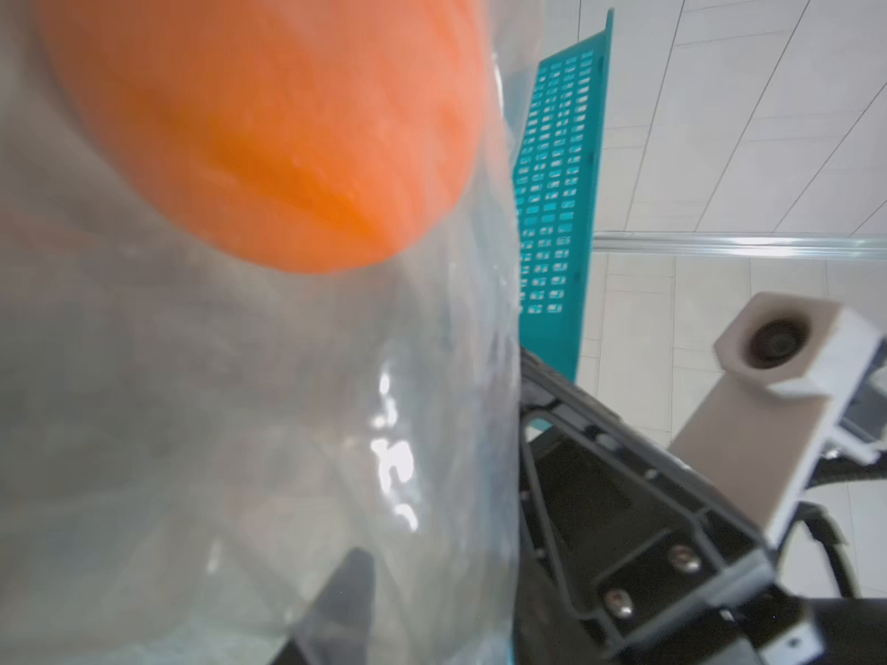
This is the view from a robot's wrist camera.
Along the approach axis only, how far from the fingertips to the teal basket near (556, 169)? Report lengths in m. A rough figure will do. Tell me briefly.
I'd say 0.26 meters.

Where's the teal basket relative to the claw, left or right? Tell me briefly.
The answer is right.

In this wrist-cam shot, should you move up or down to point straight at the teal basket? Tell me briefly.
Up, in the image.

